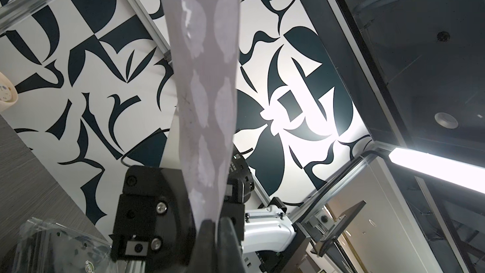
the avocado box seen at (62, 267) ahead of fingertips along the tool axis = 15.0 cm
the avocado box seen at (62, 267) alignment move from the tool axis = left 24.7 cm, down 29.4 cm
